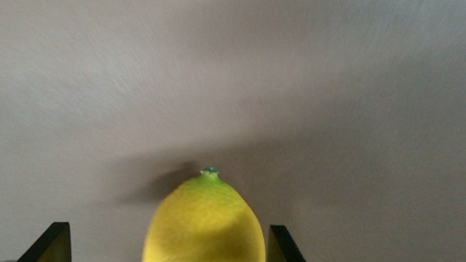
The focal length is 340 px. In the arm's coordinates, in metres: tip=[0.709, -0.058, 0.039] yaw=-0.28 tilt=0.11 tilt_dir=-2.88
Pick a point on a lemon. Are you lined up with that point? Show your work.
Lemon: pixel (204, 251)
Where the gripper would land: (169, 241)
Offset right in the image ≈ 0.017 m
Offset up in the image ≈ 0.005 m (as if seen from straight overhead; perspective puts the point's pixel below the landing spot)
Image right, in the arm's axes = (cos(yaw), sin(yaw)) = (cos(-0.28), sin(-0.28)) = (0.961, -0.276)
Image up, in the arm's axes = (-sin(yaw), cos(yaw)) = (0.276, 0.961)
Move = offset right × image right + offset up × image up = 0.017 × (0.961, -0.276) + 0.005 × (0.276, 0.961) = (0.018, 0.000) m
New position = tip + move = (0.709, -0.058) + (0.018, 0.000) = (0.727, -0.058) m
Distance to move = √(0.018² + 0.000²) = 0.018 m
Lined up (within 0.02 m)? 0.018 < 0.02, so yes
